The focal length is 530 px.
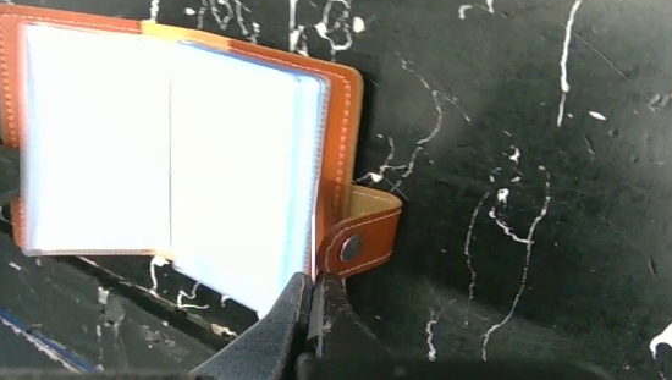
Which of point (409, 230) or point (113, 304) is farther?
point (113, 304)

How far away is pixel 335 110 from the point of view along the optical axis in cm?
17.9

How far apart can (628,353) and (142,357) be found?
0.240 m

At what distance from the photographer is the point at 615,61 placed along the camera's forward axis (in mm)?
146

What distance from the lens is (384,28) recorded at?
175mm

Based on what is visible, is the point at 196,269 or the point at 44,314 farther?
the point at 44,314

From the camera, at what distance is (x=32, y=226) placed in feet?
0.715

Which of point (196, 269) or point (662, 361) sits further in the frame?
point (196, 269)

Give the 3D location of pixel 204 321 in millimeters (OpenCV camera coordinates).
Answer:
(-64, 65, 256)

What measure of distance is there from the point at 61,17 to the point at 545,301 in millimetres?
204

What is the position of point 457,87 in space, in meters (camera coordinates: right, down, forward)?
(0.038, -0.032, 0.168)

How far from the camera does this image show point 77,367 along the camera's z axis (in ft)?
1.055

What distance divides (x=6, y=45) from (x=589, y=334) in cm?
23.5

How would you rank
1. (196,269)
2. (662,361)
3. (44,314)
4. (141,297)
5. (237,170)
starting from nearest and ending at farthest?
1. (662,361)
2. (237,170)
3. (196,269)
4. (141,297)
5. (44,314)

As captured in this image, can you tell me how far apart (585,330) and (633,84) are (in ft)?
0.255

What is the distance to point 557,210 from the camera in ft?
0.536

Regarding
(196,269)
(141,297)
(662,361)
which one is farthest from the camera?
(141,297)

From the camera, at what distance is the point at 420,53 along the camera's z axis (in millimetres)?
171

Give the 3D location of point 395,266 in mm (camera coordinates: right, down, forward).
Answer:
(22, 29, 196)

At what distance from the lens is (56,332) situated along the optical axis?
324mm

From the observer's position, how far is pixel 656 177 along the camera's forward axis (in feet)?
0.487

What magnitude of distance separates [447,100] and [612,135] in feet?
0.162

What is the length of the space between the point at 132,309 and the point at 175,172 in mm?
104
